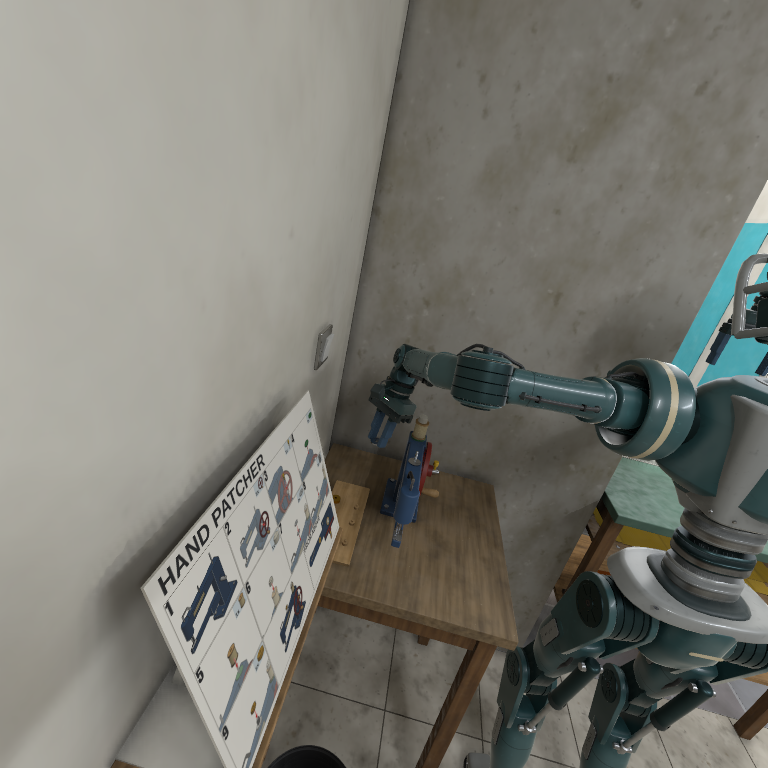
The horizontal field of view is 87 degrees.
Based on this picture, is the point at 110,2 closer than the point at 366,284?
Yes

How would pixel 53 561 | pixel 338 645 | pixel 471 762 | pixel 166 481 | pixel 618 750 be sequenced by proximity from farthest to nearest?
pixel 338 645, pixel 471 762, pixel 618 750, pixel 166 481, pixel 53 561

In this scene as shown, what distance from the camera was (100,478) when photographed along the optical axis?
31.5cm

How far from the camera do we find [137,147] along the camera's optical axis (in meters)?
0.270

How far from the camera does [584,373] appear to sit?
1169 millimetres

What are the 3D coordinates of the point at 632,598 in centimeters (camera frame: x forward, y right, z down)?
(75.0, 45.8, 39.5)

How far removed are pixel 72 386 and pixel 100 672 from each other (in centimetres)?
29.7

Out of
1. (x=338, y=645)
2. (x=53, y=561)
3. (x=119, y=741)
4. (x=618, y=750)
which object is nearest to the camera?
(x=53, y=561)

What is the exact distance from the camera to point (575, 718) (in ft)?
4.768

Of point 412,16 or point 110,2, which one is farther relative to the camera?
point 412,16

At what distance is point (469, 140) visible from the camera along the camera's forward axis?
39.38 inches

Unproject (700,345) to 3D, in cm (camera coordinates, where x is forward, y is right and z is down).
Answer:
(446.5, 347.1, -42.2)

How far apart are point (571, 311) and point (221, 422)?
0.969 metres

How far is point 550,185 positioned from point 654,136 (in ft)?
0.779

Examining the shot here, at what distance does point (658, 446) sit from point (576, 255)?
0.586m

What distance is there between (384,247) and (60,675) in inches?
40.85

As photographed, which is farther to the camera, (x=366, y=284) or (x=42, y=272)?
(x=366, y=284)

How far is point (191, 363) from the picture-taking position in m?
0.402

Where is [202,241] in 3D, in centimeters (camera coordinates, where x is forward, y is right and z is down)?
(36.9, -16.5, -12.9)

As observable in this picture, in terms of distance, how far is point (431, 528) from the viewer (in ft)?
3.554

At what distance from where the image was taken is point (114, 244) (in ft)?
0.891

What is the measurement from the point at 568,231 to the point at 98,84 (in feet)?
3.449

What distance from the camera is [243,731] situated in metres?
0.451
